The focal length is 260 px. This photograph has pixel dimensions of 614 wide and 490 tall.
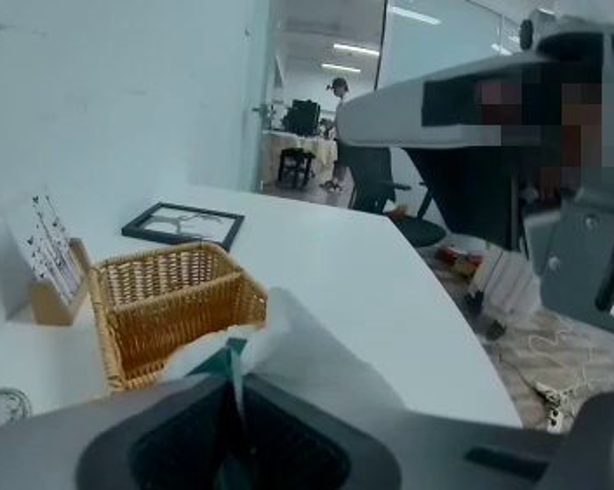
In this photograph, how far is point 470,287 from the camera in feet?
7.613

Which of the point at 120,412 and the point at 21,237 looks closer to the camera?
the point at 120,412

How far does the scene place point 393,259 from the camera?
20.50 inches

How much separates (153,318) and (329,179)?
3.693 meters

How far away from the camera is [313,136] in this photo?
3165 millimetres

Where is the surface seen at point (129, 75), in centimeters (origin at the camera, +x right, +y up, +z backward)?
(-27.4, 29.2, -32.1)

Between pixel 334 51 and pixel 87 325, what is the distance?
379.2 cm

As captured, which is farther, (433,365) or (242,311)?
(433,365)

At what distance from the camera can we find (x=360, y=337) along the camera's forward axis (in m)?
0.309

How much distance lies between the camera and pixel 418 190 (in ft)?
7.491

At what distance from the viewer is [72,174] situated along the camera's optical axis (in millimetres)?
245

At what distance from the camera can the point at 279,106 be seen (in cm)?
312.0

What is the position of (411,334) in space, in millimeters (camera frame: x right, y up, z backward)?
(138, -113, -336)

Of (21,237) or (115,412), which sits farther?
(21,237)

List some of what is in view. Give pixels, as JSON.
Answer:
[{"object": "tissue", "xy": [317, 350]}]

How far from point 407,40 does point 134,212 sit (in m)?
2.337

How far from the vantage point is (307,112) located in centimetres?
306.5

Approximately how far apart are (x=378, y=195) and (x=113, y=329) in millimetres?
1733
